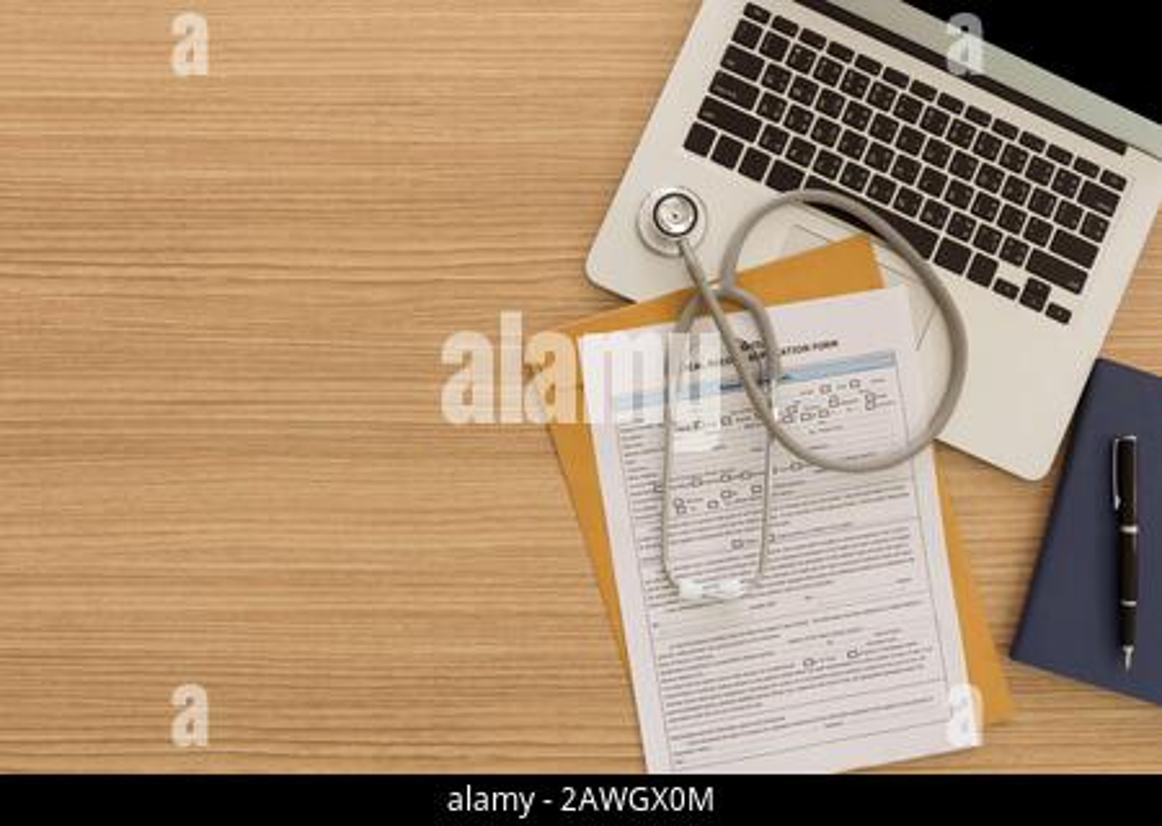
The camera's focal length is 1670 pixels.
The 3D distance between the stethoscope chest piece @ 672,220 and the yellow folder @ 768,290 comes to 77 mm.
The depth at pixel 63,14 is 1078 mm.
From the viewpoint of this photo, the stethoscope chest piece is 1052 mm away.
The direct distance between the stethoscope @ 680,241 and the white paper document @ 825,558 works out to 221 mm.
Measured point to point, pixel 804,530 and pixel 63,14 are 581 mm apart.
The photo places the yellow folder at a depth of 1068 mm.
